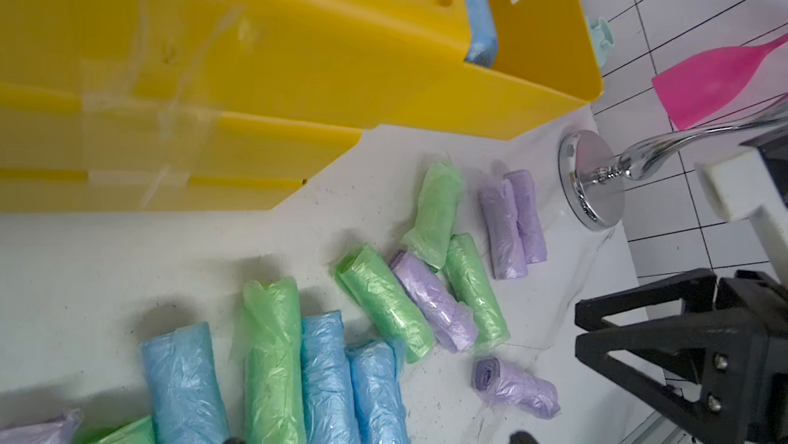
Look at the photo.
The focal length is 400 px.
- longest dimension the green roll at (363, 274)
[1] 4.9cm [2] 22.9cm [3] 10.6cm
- 3
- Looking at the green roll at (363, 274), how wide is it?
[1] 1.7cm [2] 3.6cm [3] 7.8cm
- 2
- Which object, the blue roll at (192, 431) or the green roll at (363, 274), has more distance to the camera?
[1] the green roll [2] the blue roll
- 1
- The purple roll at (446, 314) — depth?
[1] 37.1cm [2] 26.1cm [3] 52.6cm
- 1
